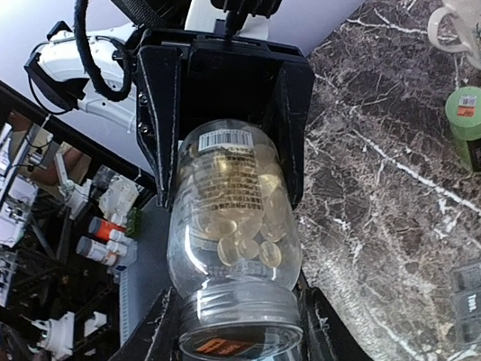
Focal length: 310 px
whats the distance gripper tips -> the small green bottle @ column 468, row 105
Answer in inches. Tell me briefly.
About 11 in.

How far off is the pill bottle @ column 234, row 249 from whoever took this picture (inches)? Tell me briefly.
4 in from the camera.

